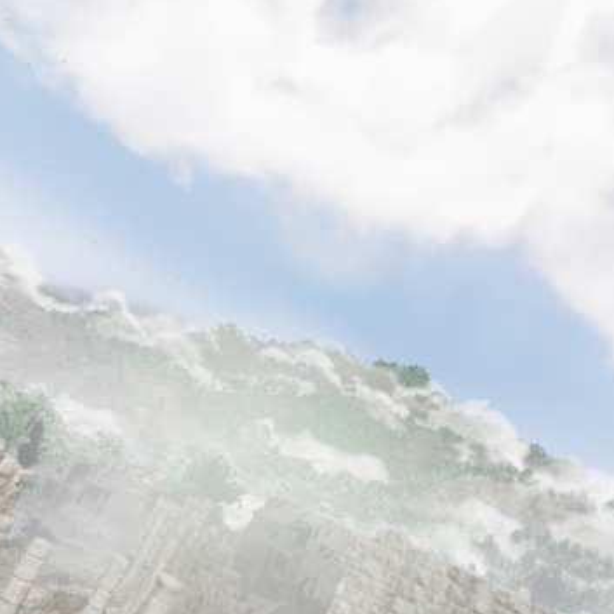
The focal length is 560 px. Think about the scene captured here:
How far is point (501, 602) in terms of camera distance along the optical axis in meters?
12.9

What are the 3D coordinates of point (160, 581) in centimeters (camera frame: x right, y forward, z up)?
(-306, 1192, -583)

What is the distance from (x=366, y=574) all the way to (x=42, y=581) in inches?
906

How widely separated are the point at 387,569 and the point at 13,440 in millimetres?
26338

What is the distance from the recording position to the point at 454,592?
13153 mm

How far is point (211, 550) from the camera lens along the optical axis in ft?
80.6

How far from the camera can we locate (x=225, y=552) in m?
24.3

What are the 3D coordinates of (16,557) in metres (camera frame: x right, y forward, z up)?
(-17.52, 34.36, -15.24)

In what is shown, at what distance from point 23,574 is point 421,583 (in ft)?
30.3

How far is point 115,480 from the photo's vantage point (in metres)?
78.1

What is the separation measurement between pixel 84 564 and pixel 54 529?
1246cm

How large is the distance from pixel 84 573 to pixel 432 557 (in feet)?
100

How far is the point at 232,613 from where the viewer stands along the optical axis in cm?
2319

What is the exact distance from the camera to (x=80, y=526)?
217ft

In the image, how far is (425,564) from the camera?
44.4 feet

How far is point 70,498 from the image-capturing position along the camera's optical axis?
76.4 meters

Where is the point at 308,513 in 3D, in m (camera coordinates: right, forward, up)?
(0.39, 74.98, -27.90)
